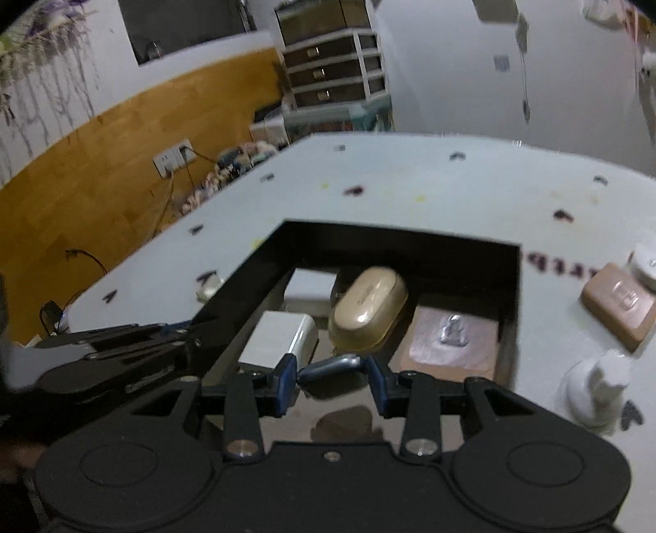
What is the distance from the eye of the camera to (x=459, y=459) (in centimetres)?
4.9

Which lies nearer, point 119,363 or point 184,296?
point 119,363

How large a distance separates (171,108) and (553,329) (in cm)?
124.3

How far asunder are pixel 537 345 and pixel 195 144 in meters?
1.224

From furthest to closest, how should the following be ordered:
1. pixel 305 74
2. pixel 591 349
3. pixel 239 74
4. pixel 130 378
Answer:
pixel 239 74, pixel 305 74, pixel 591 349, pixel 130 378

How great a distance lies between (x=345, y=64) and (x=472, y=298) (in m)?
0.995

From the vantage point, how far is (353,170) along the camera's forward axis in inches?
18.82

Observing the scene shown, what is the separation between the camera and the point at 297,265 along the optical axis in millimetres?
278

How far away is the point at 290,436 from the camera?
180 mm

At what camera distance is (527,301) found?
217mm

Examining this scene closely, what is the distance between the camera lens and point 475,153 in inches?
17.47

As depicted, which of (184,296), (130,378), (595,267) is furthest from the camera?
(184,296)

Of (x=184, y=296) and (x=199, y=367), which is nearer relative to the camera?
(x=199, y=367)

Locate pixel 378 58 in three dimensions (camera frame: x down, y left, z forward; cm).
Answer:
(-84.6, -16.1, 91.1)

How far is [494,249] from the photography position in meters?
0.180

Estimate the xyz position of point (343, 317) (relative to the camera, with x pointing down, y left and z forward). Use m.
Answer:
(0.022, -0.006, 0.201)

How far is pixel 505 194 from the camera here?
1.097 feet

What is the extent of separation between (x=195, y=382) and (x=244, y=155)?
1.123 meters

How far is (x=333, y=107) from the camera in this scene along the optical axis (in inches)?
36.87

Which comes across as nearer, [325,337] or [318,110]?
[325,337]

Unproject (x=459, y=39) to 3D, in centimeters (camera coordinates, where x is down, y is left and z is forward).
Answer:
(-84.1, -42.7, 72.9)

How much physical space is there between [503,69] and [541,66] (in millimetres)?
143

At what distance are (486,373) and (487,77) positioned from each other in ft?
3.522
